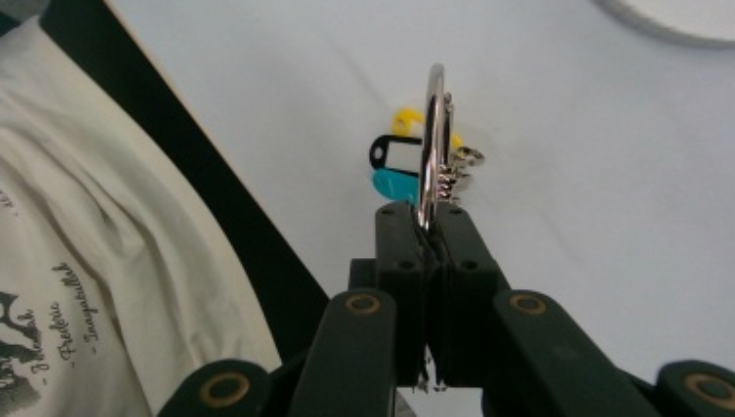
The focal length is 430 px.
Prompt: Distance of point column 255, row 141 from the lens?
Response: 10.3 in

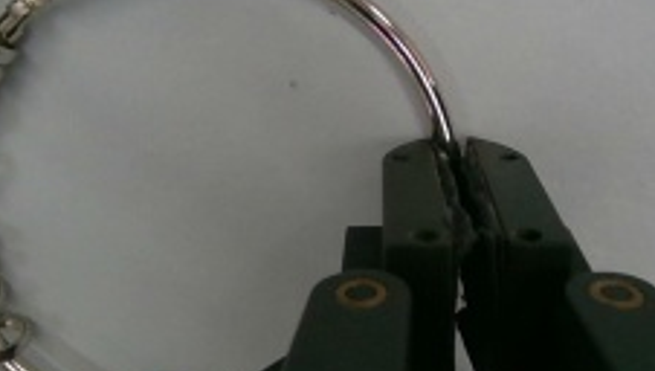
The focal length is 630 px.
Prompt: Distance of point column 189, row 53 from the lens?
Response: 4.1 in

